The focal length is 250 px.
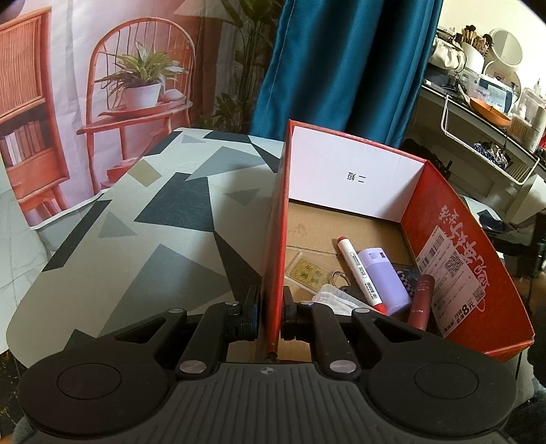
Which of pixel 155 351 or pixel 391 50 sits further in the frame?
pixel 391 50

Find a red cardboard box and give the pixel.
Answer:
(274, 246)

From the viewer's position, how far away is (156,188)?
34.6 cm

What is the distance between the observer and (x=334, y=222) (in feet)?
1.182

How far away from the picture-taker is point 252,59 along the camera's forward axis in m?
0.899

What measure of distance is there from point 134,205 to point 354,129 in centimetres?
47.8

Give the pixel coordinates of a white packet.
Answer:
[336,301]

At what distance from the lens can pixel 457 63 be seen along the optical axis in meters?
0.497

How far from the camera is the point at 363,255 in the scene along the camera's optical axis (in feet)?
0.927

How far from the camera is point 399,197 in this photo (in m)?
0.349

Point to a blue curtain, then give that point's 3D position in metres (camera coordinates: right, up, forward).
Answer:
[341,68], at (0.138, 0.322, 0.414)

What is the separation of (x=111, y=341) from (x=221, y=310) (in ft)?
0.146

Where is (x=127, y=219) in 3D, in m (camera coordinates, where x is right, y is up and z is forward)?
(-0.183, 0.017, 0.287)

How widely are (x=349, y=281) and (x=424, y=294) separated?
0.287 ft

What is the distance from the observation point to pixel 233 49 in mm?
801

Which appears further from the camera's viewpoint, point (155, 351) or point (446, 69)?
point (446, 69)

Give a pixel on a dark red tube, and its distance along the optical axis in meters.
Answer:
(423,301), 0.219 meters

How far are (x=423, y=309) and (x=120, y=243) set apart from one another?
331 mm

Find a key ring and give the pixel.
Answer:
[338, 278]

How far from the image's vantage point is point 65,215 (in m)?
0.646

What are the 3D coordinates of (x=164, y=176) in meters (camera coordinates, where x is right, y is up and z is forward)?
(-0.169, 0.089, 0.374)

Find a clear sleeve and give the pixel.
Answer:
(307, 273)

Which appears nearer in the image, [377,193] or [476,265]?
[476,265]
